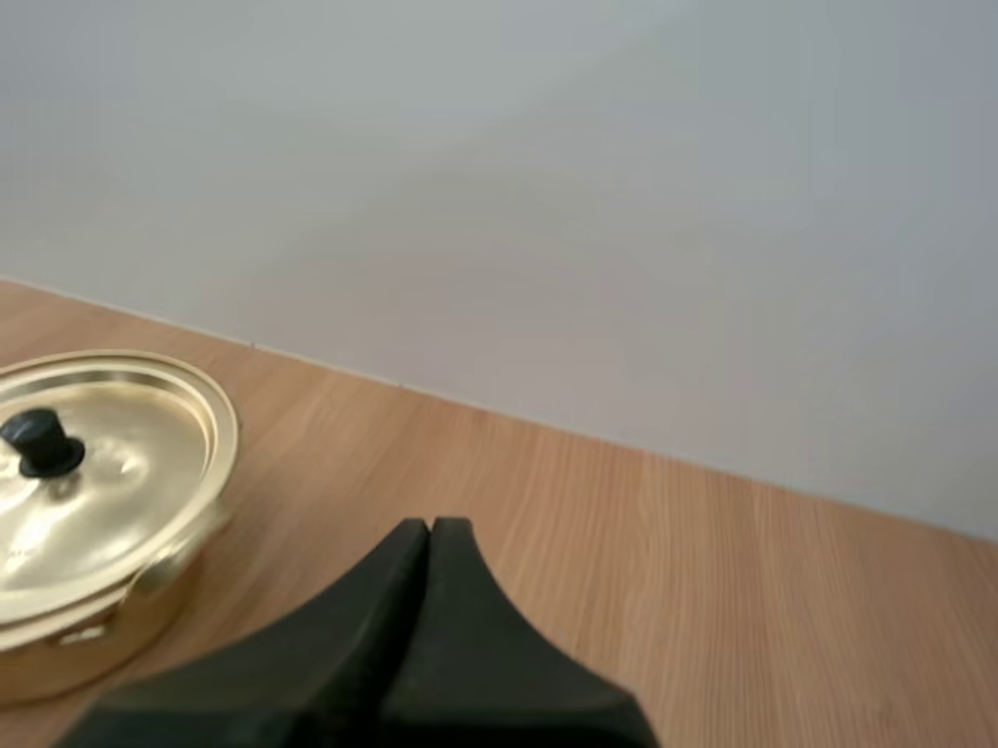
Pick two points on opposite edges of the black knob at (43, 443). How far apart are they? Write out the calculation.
True size ≈ 3.2 cm
Endpoints: (25, 412), (61, 474)
Size in the image = √((61 − 25)² + (474 − 412)²) = 72 px
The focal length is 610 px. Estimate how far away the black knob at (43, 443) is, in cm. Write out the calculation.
Distance = focal length × true size ÷ size in the image = 610 × 3.2 ÷ 72 = 27.1 cm
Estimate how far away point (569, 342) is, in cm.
43.6
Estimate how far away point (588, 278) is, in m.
0.405
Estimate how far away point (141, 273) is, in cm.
51.1
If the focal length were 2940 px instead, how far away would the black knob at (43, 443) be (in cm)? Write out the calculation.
Distance = focal length × true size ÷ size in the image = 2940 × 3.2 ÷ 72 = 130.7 cm
